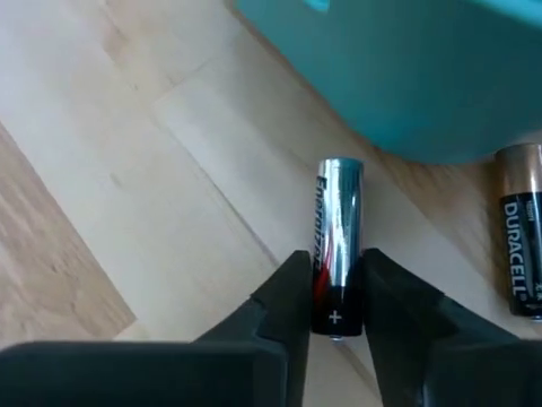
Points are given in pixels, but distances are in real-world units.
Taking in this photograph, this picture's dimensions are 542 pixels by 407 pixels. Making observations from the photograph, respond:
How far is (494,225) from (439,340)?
0.166 feet

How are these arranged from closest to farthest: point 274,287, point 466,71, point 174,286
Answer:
point 466,71
point 274,287
point 174,286

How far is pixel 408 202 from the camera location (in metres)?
0.098

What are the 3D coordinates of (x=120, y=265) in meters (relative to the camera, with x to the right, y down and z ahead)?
(-0.041, 0.017, 0.104)

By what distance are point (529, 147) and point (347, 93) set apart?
53 mm

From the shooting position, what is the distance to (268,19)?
0.101 meters

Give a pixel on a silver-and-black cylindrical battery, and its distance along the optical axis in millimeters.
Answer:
[337, 249], 89 millimeters

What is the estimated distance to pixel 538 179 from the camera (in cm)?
9.1

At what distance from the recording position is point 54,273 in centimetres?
10.5

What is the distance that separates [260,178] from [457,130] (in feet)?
0.172

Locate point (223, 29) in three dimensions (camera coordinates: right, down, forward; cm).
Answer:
(-1.5, -5.3, 11.5)

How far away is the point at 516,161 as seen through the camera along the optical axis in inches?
3.70

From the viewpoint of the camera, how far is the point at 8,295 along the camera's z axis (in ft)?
0.346

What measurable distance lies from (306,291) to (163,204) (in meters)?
0.048

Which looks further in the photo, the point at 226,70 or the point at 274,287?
the point at 226,70

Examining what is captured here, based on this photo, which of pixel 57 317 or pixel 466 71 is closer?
pixel 466 71

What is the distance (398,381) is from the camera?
0.253 feet

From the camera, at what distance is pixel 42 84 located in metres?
0.118
